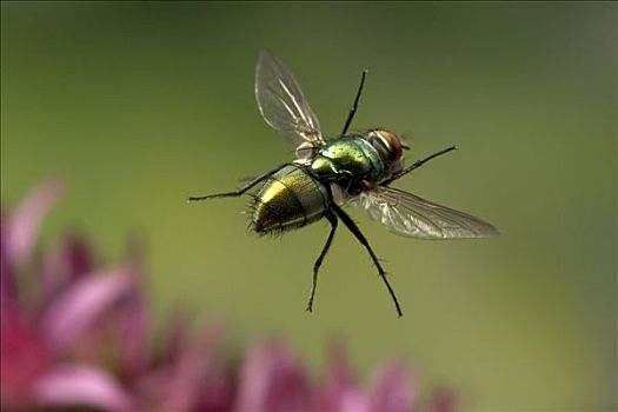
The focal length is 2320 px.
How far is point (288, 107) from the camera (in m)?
0.146
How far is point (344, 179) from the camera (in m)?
0.131
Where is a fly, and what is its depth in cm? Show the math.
Position in the image: (339, 178)
Endpoints: (257, 100), (494, 234)
Apparent span = √((494 − 257)² + (234 − 100)²) = 272 px
True span ≈ 1.6 cm
Depth = focal length × true span / apparent span = 2320 × 1.6 / 272 = 13.6 cm
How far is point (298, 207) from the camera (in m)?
0.123
